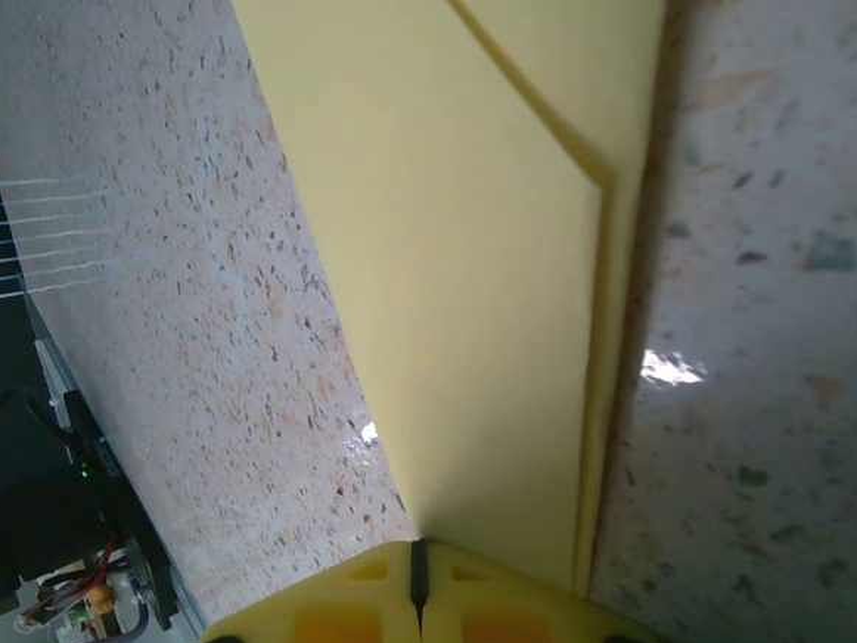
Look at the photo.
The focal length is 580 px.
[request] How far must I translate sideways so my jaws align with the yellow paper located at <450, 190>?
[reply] Right 0.003 metres
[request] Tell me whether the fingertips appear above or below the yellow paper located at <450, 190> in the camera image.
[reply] Below
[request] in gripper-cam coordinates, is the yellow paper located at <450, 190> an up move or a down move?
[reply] Up
